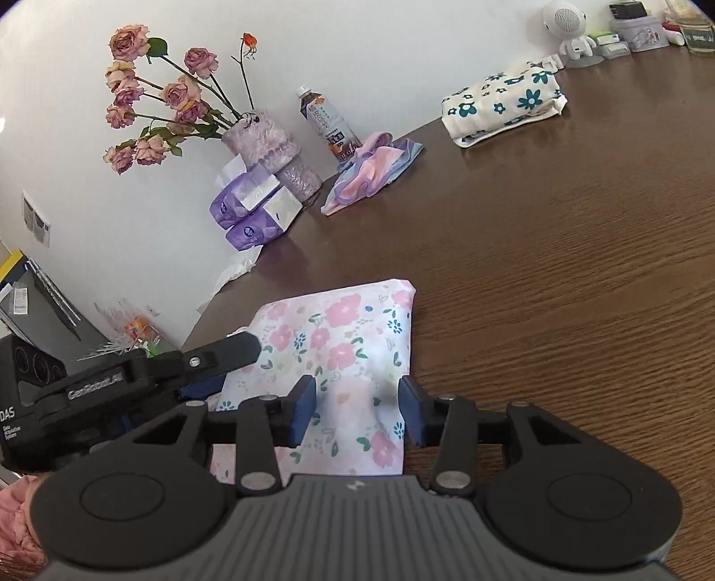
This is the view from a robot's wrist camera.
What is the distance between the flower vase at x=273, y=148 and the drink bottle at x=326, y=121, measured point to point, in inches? 5.0 in
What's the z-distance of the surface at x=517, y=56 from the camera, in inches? 17.8 in
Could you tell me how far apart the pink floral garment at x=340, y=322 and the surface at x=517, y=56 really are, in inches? 25.0 in
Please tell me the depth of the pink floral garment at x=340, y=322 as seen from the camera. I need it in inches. 7.2 in
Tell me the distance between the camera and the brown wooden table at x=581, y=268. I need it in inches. 6.4 in
